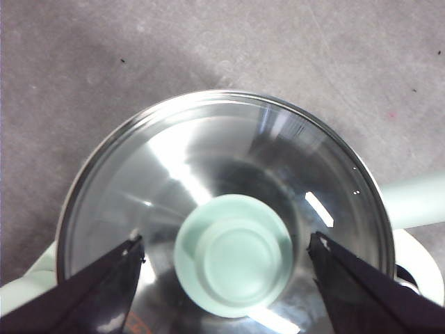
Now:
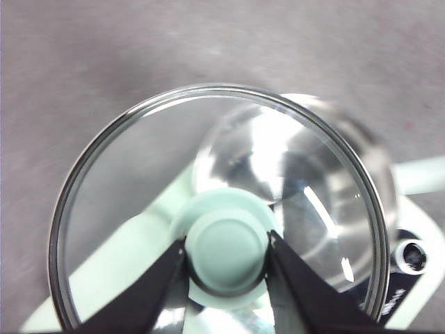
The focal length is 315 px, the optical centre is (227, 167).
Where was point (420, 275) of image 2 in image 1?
hidden
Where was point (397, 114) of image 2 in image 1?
[376, 102]
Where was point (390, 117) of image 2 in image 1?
[368, 106]
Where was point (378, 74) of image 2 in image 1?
[353, 50]
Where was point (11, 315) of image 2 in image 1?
out of view
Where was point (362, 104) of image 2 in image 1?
[333, 90]
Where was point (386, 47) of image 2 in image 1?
[362, 15]
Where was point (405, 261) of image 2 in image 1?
hidden
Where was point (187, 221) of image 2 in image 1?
moved
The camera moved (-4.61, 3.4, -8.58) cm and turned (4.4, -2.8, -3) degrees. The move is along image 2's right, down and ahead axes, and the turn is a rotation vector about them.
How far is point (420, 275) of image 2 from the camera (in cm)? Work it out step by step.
Same point in image 1: hidden, so can't triangulate
Estimated depth ≈ 30.7 cm
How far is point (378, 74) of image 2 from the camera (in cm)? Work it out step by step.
Same point in image 1: (353, 50)
Lens distortion: small
Without the rotation = (353, 50) rotated by (-4.4, 2.8, 3) degrees = (373, 82)
Parallax in y = 82 - 74 = 8 px, too small to triangulate
Estimated depth ≈ 41.6 cm
